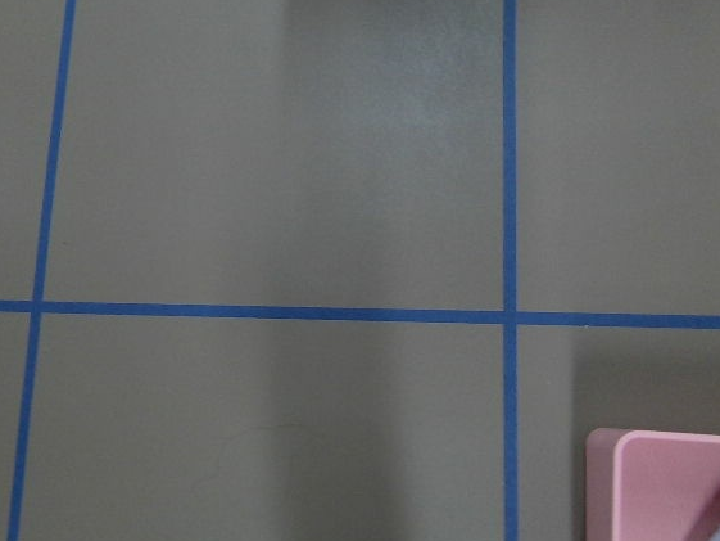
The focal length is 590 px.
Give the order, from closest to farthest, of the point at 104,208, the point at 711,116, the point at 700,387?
the point at 700,387 < the point at 711,116 < the point at 104,208

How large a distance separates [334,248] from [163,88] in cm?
21.5

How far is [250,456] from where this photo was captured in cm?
46.9

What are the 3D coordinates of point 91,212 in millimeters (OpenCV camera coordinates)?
(-236, -51, 517)

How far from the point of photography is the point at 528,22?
0.50 metres

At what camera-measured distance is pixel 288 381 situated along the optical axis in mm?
476

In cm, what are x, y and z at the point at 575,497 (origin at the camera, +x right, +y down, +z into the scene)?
(15.9, 16.8, 44.0)

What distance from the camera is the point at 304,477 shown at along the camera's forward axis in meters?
0.46

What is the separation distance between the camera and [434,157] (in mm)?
492

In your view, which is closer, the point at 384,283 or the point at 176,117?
the point at 384,283

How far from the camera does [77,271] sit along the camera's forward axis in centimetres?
51.0

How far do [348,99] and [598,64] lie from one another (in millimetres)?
205

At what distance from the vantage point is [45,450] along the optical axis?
0.49 metres

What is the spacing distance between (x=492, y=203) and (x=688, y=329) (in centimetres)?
17.4

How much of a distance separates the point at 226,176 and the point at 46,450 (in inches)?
10.84

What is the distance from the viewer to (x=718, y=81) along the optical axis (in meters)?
0.48

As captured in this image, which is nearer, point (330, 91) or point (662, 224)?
point (662, 224)

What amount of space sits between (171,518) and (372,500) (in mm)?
163

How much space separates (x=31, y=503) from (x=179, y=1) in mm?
454

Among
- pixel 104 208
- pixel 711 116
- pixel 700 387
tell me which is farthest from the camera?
pixel 104 208

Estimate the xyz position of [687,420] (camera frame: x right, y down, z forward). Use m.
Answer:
(0.240, 0.111, 0.441)

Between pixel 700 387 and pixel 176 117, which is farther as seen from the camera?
pixel 176 117

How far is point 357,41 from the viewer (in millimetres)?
515
